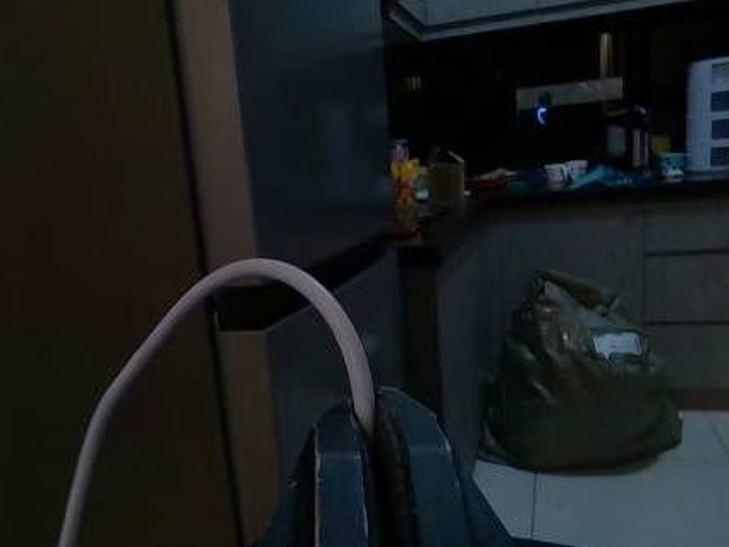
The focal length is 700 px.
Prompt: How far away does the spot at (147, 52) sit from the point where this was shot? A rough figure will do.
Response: around 25 in

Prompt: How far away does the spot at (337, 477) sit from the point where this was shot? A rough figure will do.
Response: around 3 in

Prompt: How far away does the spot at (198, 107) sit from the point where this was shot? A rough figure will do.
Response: around 25 in

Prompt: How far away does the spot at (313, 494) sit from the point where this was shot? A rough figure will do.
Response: around 3 in

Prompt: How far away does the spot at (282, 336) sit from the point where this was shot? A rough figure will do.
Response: around 26 in

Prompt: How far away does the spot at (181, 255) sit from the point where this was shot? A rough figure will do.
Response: around 26 in

